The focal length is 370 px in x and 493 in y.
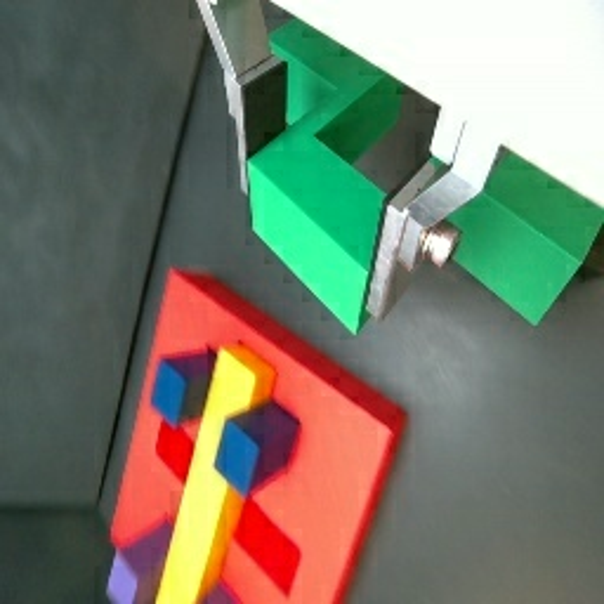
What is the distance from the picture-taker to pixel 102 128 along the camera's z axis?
1.283 ft

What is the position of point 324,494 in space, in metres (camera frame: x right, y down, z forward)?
(0.022, 0.106, 0.275)

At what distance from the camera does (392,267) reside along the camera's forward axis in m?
0.12

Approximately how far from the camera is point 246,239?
0.38m

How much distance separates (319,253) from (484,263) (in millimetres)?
79

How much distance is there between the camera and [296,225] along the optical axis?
0.15m

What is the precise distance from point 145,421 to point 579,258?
36.1 centimetres

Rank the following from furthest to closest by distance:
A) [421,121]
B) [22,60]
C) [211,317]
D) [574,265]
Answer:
[22,60] > [211,317] > [421,121] > [574,265]

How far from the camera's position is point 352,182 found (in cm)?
15.6

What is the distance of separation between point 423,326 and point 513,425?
0.267 ft

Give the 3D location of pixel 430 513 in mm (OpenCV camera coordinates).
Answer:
(107, 123, 289)

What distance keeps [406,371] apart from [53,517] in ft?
1.50

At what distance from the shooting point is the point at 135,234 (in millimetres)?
425

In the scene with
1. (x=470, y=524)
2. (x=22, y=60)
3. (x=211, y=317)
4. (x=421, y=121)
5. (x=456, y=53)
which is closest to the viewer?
(x=456, y=53)

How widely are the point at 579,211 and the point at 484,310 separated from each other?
0.13 metres

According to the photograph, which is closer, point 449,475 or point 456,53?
point 456,53

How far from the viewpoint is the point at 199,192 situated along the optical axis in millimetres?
410

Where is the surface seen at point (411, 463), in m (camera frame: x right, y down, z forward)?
(0.094, 0.096, 0.297)

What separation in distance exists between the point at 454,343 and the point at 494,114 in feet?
0.79

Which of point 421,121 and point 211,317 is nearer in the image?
point 421,121

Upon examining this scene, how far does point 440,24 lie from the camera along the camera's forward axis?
65 mm

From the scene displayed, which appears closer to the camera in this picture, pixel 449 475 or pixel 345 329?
pixel 449 475

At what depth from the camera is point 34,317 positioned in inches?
16.22
